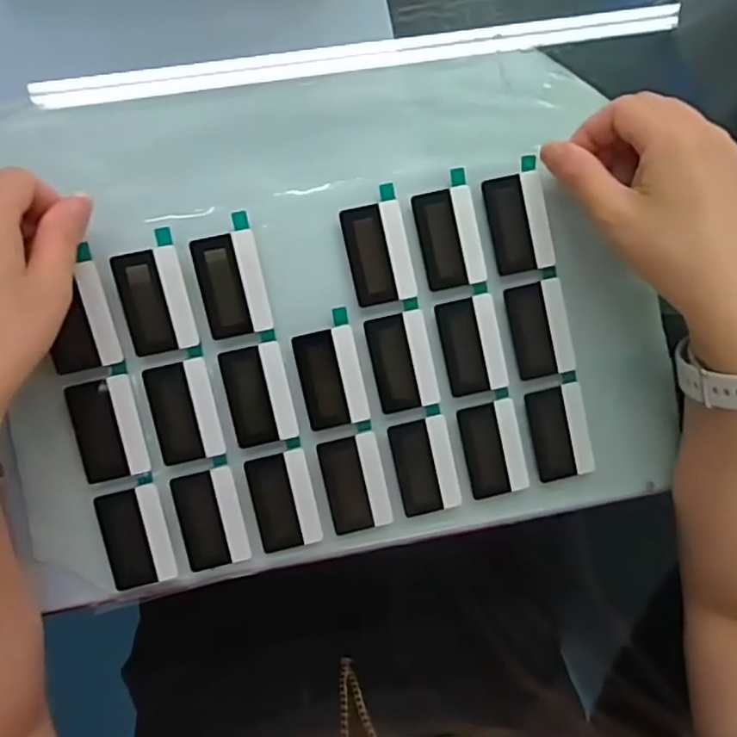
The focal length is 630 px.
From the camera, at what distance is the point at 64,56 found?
0.342 meters

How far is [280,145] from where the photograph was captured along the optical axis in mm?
347

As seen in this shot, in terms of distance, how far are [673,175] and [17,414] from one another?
35.3 cm

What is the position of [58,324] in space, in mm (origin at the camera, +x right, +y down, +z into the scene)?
(-141, -20, 287)

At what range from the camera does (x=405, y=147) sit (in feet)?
1.141

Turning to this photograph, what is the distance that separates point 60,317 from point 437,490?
0.217 m

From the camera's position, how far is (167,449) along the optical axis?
0.344 metres

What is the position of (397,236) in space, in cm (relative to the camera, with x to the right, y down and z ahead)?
(1.6, -7.3, 34.9)

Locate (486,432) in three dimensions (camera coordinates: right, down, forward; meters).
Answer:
(0.068, 0.037, 0.366)

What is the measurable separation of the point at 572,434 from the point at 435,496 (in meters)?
0.089

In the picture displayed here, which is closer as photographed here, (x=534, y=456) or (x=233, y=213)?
(x=233, y=213)

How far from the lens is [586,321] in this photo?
1.208 feet

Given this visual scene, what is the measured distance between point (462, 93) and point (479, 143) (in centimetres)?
2.9

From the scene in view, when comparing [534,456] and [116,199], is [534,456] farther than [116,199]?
Yes

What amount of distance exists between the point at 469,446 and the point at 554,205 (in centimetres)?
14.6

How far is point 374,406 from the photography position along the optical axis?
14.05 inches

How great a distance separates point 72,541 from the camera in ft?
1.145

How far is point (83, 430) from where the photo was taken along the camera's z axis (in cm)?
34.1

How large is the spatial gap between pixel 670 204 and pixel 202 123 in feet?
0.809

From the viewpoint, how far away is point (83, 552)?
35.0 centimetres
